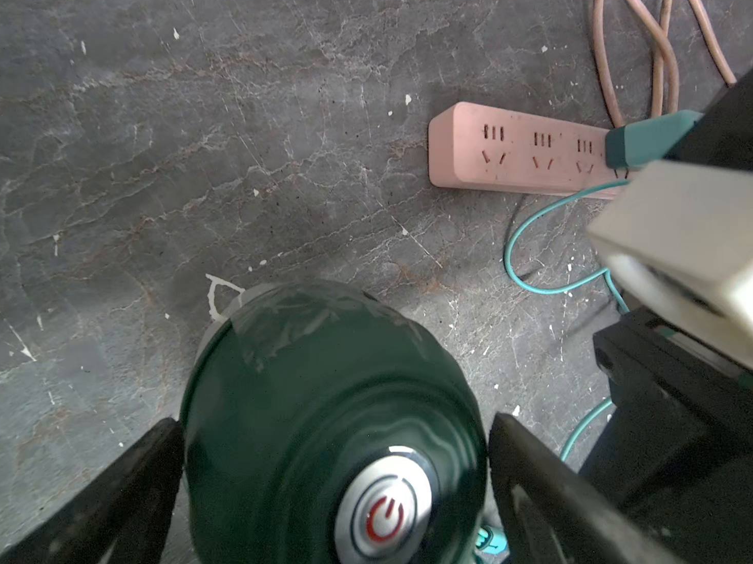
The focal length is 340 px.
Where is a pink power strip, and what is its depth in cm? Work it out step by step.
Location: (495, 149)
Edges: (527, 192), (533, 115)
Size in the image = √((533 - 527)² + (192 - 115)²) = 77 px
Actual size ≈ 4.6 cm
Distance = focal length × actual size / size in the image = 340 × 4.6 / 77 = 20.3 cm
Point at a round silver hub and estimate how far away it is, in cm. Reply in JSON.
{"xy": [385, 505], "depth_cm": 7.6}
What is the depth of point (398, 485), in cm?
7.7
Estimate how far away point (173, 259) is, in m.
0.164
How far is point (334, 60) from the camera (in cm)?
19.7
